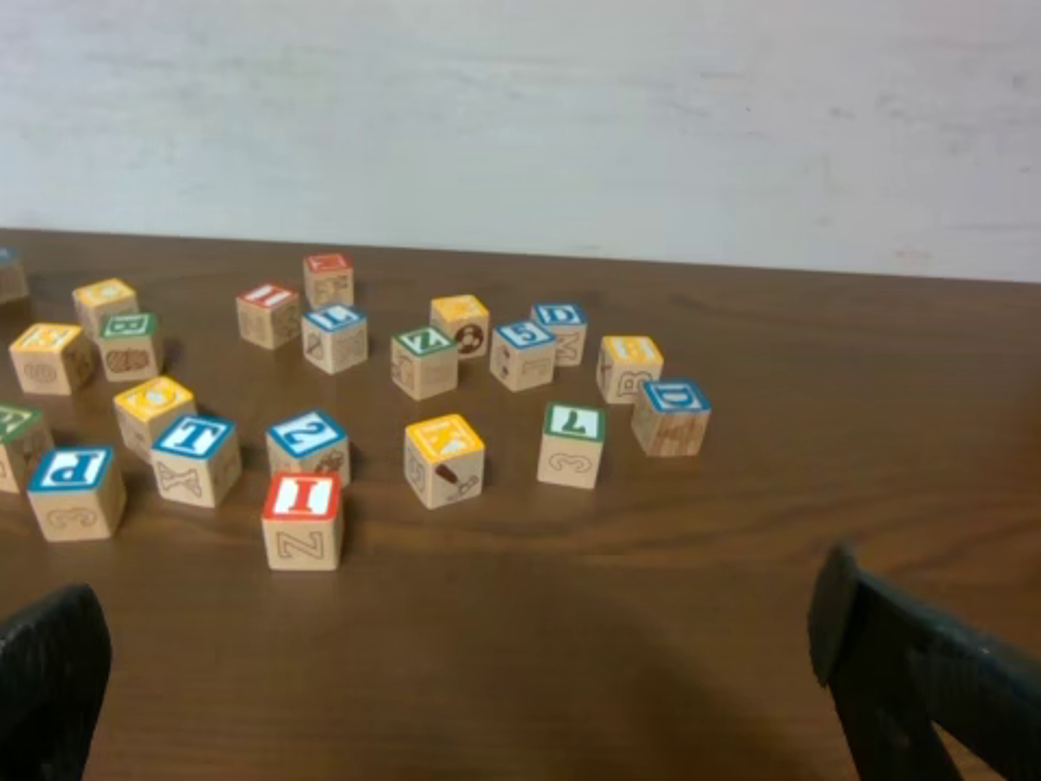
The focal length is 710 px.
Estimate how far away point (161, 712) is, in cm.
24.8
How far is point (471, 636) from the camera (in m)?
0.279
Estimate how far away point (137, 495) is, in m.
0.338
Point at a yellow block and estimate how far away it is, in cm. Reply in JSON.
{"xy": [445, 437], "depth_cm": 33.7}
